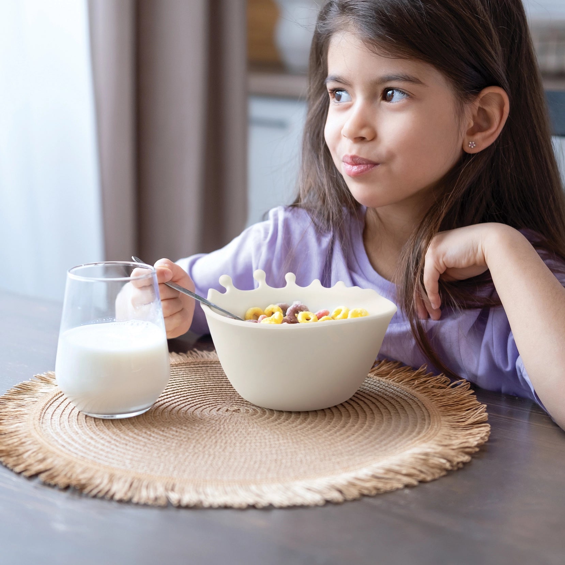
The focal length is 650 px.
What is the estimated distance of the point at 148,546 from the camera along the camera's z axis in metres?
0.46

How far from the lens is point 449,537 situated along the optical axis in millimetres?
484

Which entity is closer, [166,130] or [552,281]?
[552,281]

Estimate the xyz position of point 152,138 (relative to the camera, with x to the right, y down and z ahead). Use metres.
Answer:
(-0.44, -0.49, 2.21)

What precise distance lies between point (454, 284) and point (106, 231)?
1.33 meters

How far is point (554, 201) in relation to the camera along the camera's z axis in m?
1.10

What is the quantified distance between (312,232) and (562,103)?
2.35 ft

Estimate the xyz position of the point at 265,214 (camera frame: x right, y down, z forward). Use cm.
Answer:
(-3, -14, 130)

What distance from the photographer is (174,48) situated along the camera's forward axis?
7.08 ft

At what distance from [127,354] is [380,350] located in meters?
0.51

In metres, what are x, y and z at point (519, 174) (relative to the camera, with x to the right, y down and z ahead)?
(0.40, -0.18, 1.09)

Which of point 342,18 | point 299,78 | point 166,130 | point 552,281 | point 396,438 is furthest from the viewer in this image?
point 299,78

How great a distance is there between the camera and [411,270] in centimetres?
101

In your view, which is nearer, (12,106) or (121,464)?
(121,464)

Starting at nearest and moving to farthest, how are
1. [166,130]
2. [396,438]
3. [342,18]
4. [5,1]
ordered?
[396,438], [342,18], [5,1], [166,130]

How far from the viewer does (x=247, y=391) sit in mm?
718

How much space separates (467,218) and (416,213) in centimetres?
10

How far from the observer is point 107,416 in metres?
0.67

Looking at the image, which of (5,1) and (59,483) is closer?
(59,483)

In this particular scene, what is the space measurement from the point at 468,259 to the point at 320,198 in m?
0.37

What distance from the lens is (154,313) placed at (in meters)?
0.68

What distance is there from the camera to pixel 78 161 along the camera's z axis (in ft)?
6.59

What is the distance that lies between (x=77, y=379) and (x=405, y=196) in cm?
58
